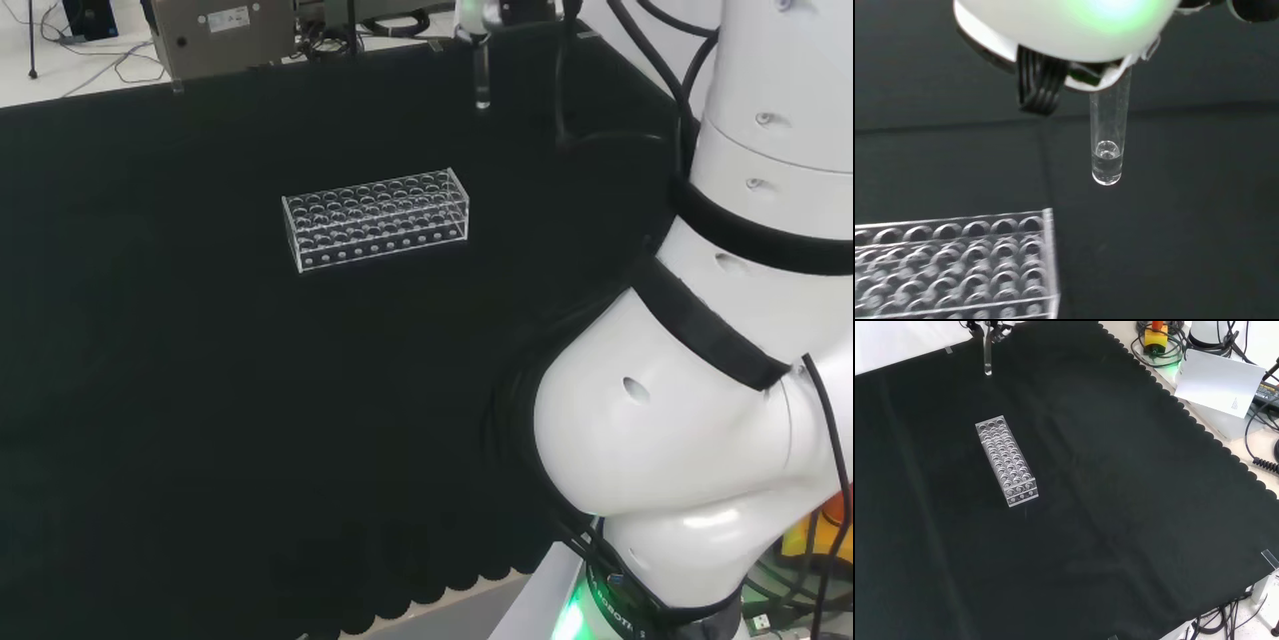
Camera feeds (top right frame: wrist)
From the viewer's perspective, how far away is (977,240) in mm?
419

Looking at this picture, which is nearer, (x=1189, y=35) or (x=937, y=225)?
(x=937, y=225)

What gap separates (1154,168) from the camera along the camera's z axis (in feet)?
1.661

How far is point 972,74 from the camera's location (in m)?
0.600

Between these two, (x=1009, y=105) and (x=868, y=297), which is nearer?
(x=868, y=297)

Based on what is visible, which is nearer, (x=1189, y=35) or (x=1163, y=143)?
(x=1163, y=143)

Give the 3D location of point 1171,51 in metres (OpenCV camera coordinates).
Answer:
(0.171, -0.180, 0.675)

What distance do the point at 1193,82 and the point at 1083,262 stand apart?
1.155 ft

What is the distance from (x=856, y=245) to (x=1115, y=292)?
0.261 m

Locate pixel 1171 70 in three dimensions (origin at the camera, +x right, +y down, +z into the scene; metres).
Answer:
(0.163, -0.142, 0.642)

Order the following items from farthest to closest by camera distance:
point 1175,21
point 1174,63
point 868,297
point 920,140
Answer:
point 1175,21
point 1174,63
point 920,140
point 868,297

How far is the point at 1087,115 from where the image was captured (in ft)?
1.840

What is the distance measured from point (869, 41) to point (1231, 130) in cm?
55.5

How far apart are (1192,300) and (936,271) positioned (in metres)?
0.251

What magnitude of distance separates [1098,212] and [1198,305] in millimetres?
138

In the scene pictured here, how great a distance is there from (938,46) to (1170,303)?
1.644 feet

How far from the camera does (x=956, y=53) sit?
629mm

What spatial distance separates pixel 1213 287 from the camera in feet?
1.348

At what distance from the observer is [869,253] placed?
40.2 cm

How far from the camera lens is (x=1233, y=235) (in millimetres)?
452

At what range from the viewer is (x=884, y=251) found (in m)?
0.405

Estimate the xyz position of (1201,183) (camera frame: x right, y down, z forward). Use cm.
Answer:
(16.2, 2.8, 49.7)

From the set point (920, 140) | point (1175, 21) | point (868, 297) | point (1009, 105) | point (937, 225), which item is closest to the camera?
point (868, 297)
